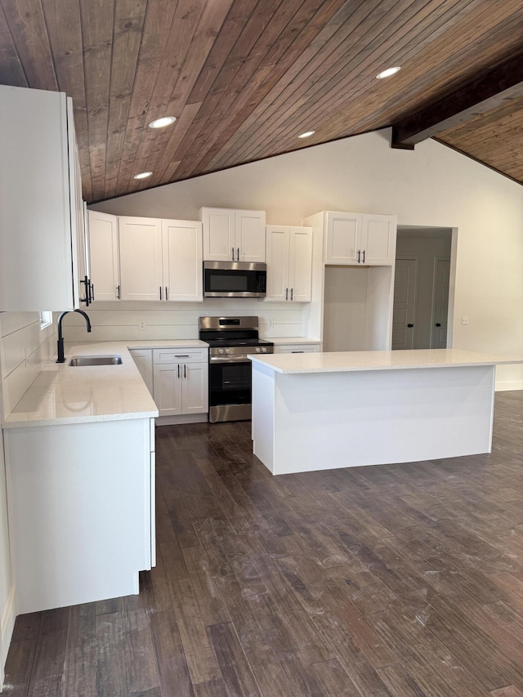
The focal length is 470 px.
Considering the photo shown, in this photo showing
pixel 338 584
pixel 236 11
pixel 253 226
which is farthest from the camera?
pixel 253 226

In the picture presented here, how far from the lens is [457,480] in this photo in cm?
359

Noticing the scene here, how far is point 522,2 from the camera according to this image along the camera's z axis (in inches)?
120

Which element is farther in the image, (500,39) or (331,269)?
(331,269)

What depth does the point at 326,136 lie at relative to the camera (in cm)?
547

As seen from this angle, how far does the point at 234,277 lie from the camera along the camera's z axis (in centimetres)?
521

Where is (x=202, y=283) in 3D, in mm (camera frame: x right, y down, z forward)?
(-647, -705, 5137)

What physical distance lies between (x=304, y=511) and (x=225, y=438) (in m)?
1.67

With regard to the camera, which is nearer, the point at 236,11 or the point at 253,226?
the point at 236,11

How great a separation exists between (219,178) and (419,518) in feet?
13.7

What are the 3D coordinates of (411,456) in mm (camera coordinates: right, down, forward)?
(1259, 906, 3951)

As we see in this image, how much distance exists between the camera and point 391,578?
2307mm

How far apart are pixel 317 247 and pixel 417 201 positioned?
5.82 ft

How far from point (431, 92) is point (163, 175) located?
2.86m

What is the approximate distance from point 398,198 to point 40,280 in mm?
5273

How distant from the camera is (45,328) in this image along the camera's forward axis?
3.42 meters

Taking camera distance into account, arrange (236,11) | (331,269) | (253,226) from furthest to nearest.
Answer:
(331,269) → (253,226) → (236,11)

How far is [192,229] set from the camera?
16.5 ft

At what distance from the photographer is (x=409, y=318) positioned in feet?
27.4

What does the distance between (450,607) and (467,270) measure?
18.0 feet

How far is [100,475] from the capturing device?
211cm

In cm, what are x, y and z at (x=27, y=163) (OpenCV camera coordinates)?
(-93, -73, 187)

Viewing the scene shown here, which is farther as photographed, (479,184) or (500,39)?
(479,184)
